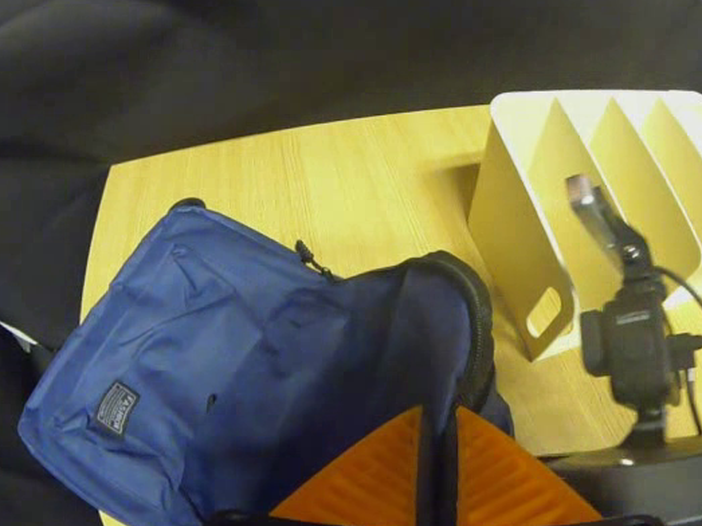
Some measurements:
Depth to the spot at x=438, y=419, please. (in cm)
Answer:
13.5
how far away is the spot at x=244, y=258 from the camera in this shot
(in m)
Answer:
0.366
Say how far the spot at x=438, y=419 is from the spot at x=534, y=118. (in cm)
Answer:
39.9
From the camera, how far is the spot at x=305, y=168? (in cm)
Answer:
58.2
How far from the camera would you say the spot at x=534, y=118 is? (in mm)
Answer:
408
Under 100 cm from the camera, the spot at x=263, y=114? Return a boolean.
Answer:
true
